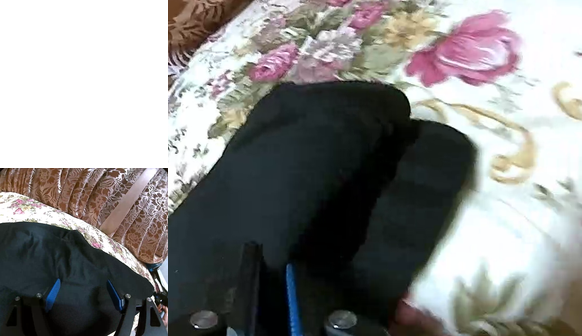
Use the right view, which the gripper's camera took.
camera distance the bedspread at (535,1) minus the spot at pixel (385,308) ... 0.046 m.
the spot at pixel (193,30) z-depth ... 0.470 m.
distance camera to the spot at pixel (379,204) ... 0.145 m.
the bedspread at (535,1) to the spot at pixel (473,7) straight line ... 0.043 m.
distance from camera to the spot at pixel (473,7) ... 0.199 m.
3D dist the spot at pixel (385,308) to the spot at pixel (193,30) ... 0.527 m.
